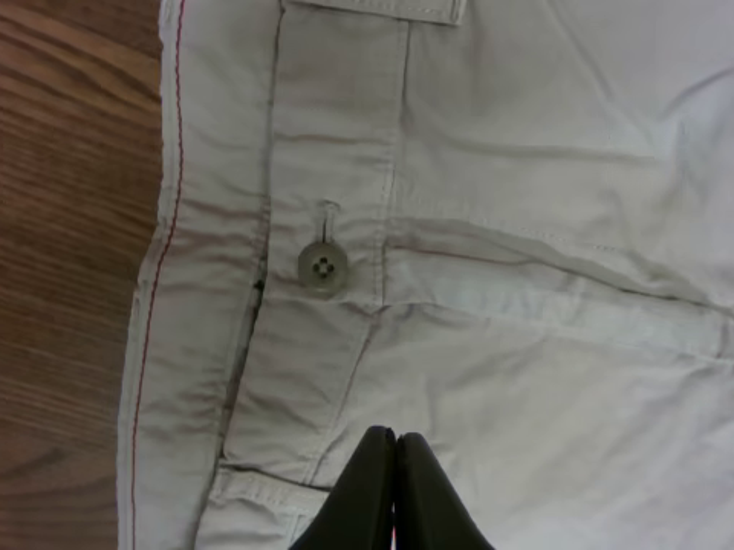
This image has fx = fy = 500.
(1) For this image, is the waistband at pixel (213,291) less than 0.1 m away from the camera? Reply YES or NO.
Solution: NO
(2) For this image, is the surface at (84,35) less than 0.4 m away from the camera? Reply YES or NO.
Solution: YES
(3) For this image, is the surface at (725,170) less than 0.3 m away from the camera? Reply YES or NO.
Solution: YES
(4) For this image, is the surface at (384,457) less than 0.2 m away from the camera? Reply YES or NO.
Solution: YES
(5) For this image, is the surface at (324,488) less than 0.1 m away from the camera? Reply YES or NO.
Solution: NO
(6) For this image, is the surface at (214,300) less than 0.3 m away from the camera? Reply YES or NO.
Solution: YES
